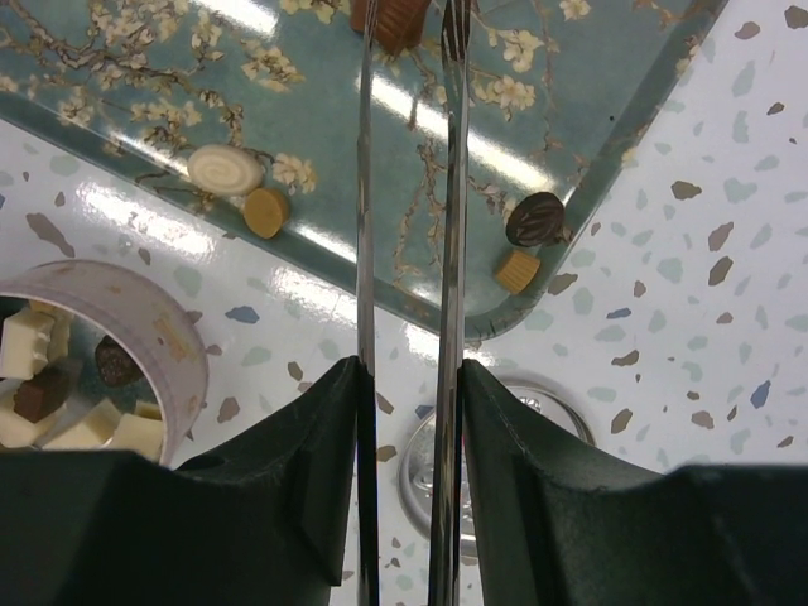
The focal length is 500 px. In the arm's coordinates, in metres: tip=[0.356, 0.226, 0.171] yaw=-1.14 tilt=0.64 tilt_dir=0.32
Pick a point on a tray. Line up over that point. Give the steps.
Tray: pixel (130, 82)
Going straight down, the gripper lands at: (390, 278)
Error right in the image ≈ -0.134 m
Error up in the image ≈ 0.106 m
Image right, in the arm's axes = (cos(yaw), sin(yaw)) = (cos(-1.14), sin(-1.14)) = (0.418, -0.909)
Image up, in the arm's axes = (-sin(yaw), cos(yaw)) = (0.909, 0.418)
Move = error right × image right + error up × image up = -0.134 × (0.418, -0.909) + 0.106 × (0.909, 0.418) = (0.040, 0.166) m
New position = tip + move = (0.356, 0.226) + (0.040, 0.166) = (0.396, 0.392) m
Distance to move = √(0.040² + 0.166²) = 0.171 m
Lined up already (within 0.02 m)? 0.171 ≥ 0.02, so no
